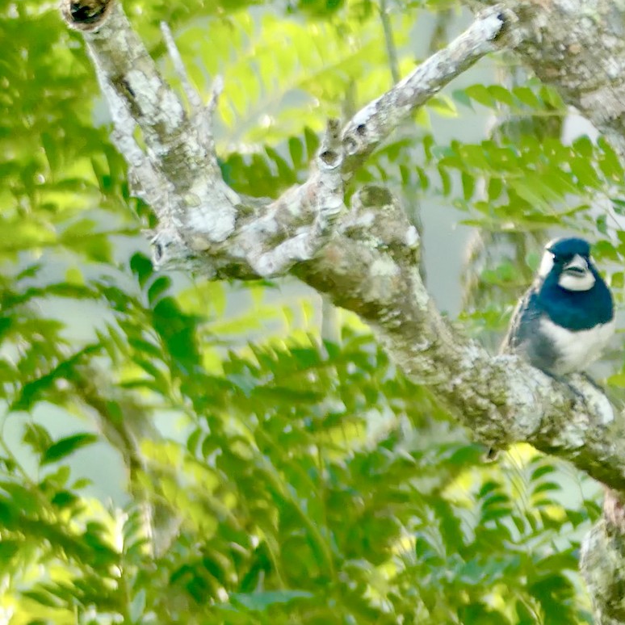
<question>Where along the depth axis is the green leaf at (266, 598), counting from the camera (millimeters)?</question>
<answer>1047 millimeters</answer>
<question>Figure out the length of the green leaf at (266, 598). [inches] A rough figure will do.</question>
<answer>2 inches</answer>
